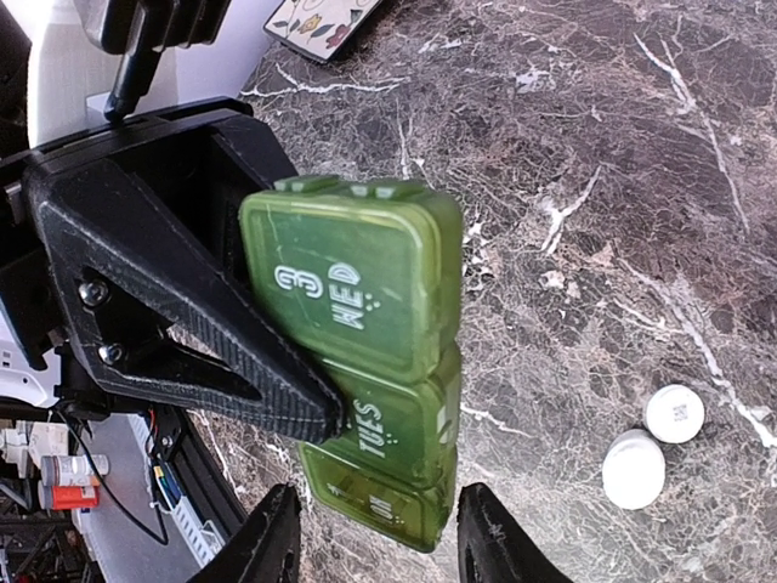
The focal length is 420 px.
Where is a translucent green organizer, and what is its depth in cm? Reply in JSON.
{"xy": [355, 264], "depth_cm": 6.2}
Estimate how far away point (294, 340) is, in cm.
7.9
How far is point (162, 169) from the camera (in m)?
0.099
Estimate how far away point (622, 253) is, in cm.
22.3
